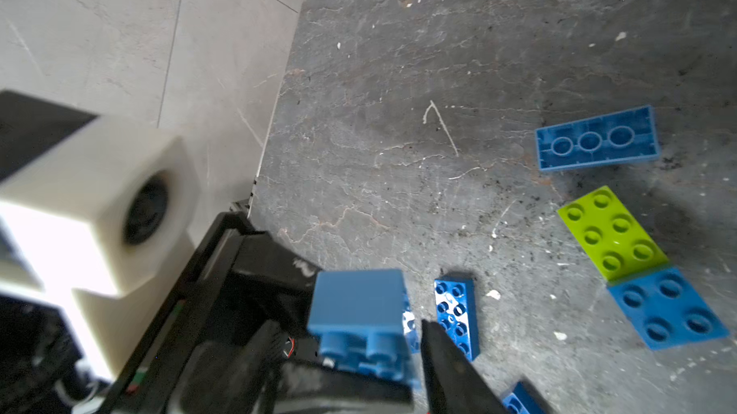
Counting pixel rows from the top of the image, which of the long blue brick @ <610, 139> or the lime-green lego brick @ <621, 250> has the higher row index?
The lime-green lego brick.
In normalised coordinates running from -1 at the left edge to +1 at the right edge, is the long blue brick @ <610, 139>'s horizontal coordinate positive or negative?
Positive.
